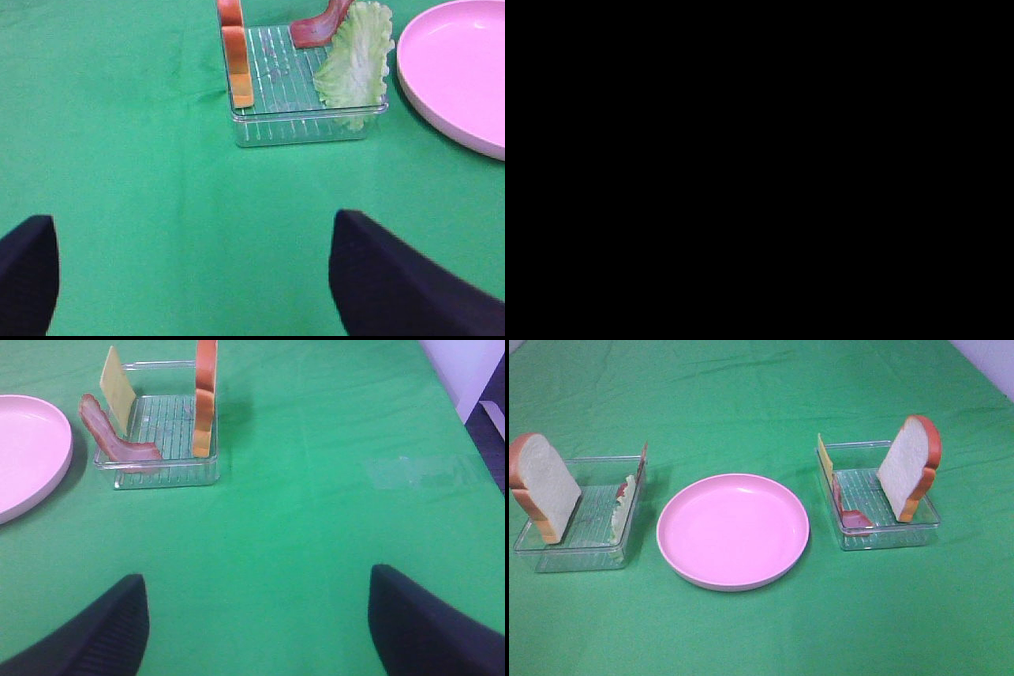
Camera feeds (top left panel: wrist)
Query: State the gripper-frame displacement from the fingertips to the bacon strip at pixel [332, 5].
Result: In the end effector's own frame, reaching the bacon strip at pixel [332, 5] takes a move of 15.6 cm right, 0.4 cm up and 42.0 cm forward.
